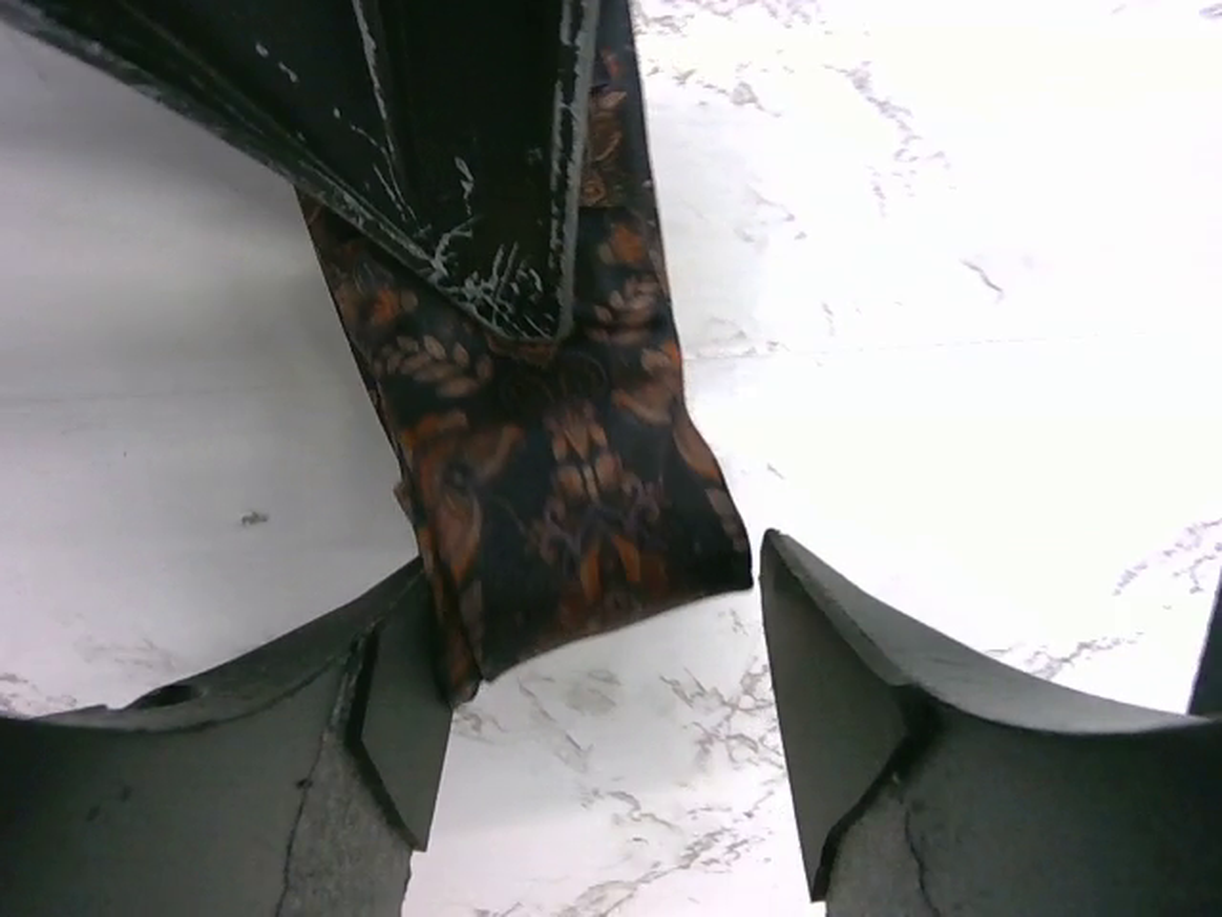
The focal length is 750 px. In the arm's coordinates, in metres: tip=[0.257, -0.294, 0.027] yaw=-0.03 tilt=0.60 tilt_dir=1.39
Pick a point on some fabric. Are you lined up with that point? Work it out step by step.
Fabric: pixel (562, 491)
Spot straight below the gripper: (613, 555)
Offset right in the picture ≈ -0.010 m
Offset up in the picture ≈ 0.021 m
Picture right, in the arm's axes = (cos(yaw), sin(yaw)) = (cos(-0.03), sin(-0.03)) = (1.000, -0.030)
Picture up, in the arm's axes = (-sin(yaw), cos(yaw)) = (0.030, 1.000)
Move = offset right × picture right + offset up × picture up = -0.010 × (1.000, -0.030) + 0.021 × (0.030, 1.000) = (-0.009, 0.021) m
Goal = tip + move = (0.257, -0.294) + (-0.009, 0.021) = (0.248, -0.273) m
Distance to move = √((-0.009)² + 0.021²) = 0.023 m
Lined up (within 0.02 m)? 0.023 ≥ 0.02, so no
